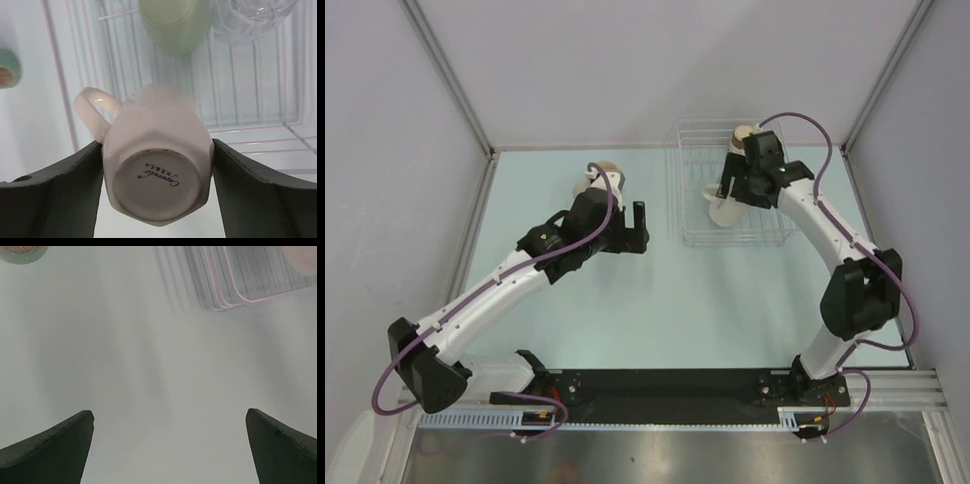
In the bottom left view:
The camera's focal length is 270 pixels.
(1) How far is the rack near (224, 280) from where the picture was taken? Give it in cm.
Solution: 40.5
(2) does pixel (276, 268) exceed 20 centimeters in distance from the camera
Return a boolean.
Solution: true
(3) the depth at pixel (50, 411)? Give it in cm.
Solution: 34.0
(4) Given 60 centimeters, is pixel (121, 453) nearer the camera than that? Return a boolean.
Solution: true
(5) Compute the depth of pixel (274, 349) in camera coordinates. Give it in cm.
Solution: 40.8
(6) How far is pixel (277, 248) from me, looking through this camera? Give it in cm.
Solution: 42.7
